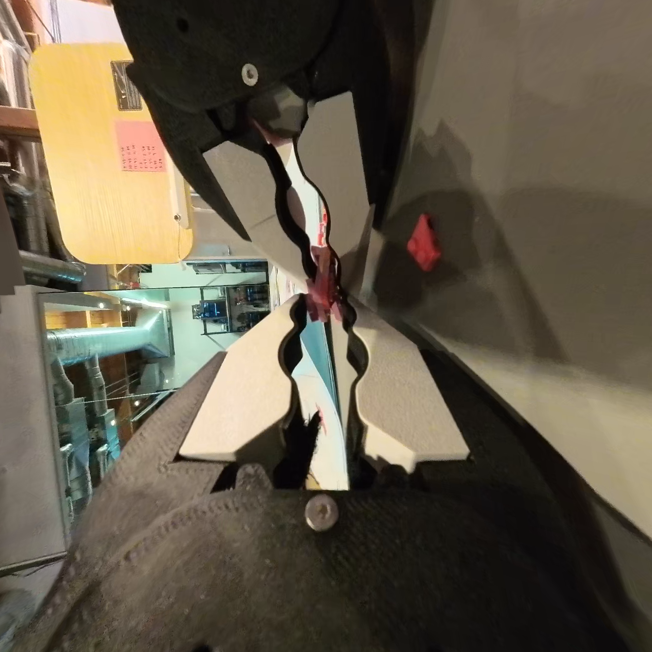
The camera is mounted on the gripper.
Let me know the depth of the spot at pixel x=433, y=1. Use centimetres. 9.6cm
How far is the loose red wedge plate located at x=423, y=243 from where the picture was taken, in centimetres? 10.6cm
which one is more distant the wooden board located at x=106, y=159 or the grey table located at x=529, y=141 the wooden board
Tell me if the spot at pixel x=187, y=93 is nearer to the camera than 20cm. yes
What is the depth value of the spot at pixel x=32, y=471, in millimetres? 2300mm
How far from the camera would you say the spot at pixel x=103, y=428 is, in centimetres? 376.0cm
